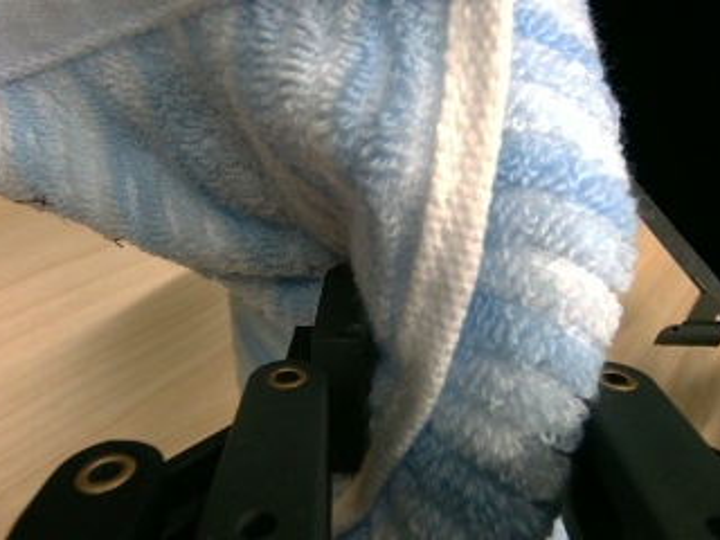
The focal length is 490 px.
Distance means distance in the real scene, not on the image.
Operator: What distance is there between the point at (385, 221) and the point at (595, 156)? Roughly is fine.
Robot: 0.03 meters
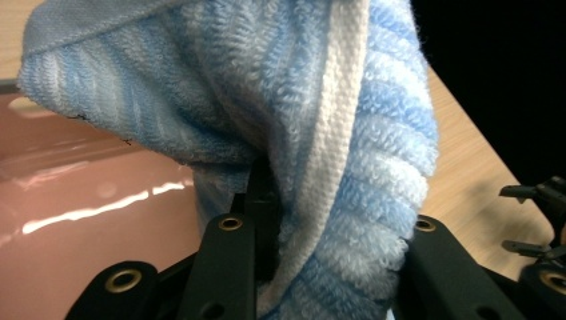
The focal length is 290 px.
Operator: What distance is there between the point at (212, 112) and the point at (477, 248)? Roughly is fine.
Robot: 0.47 meters
